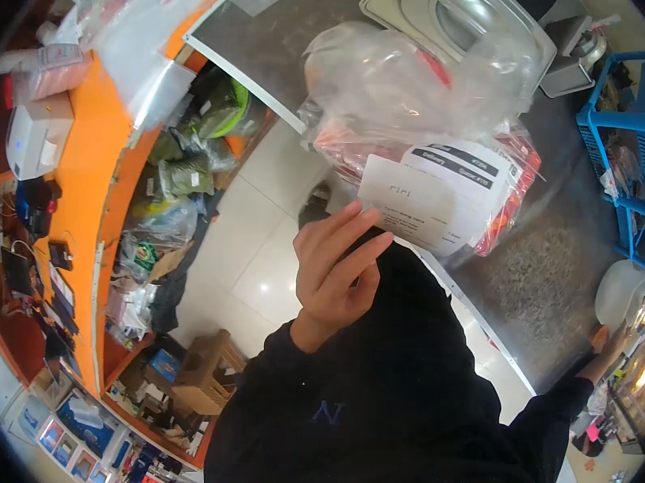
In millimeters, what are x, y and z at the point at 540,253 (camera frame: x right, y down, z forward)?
(363, 21, 296)

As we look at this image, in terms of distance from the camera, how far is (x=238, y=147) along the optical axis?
3.027 feet

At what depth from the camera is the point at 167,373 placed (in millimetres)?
1249

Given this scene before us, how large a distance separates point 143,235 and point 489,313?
3.619 feet

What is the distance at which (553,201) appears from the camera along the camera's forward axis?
266 millimetres

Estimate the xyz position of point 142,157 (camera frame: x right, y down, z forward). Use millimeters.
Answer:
(-349, -160, 367)

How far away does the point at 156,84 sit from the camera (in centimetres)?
27.1

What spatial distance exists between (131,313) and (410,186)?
154.5 cm

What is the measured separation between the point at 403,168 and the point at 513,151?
0.345 ft

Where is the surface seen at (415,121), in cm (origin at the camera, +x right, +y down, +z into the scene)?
(6.1, -8.0, 14.3)

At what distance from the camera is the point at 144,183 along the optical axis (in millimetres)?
853

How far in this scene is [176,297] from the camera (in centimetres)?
132.7

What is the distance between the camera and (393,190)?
17.3 centimetres

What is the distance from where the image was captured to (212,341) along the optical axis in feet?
4.701

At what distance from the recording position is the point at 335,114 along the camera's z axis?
6.24 inches

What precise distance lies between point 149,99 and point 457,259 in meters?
0.539
